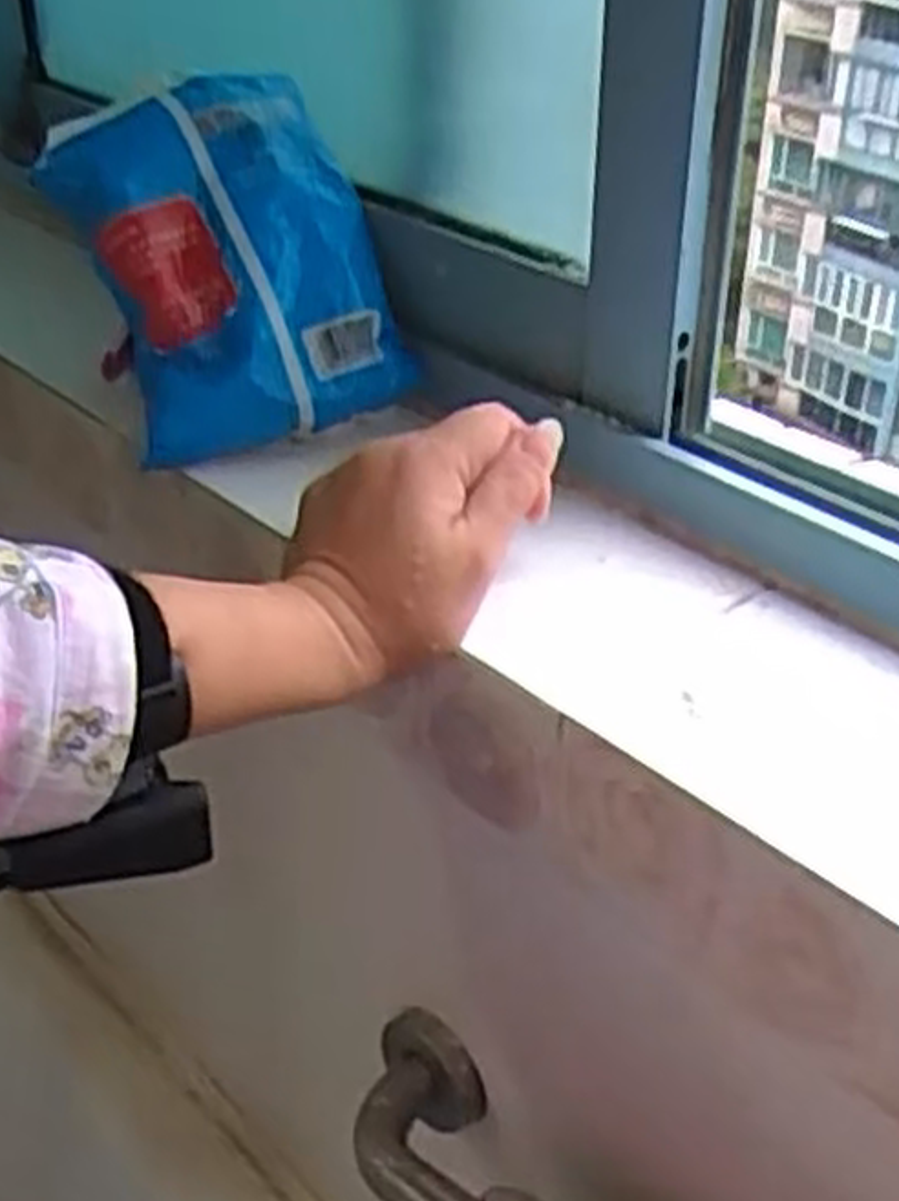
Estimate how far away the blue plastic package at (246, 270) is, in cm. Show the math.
Opposite edges: (162, 87), (297, 438)
Real size ≈ 16.7 cm
Apparent size = √((297 − 162)² + (438 − 87)²) = 376 px
Focal length ≈ 1390 px
Distance from the camera = focal length × real size / apparent size = 1390 × 16.7 / 376 = 61.7 cm
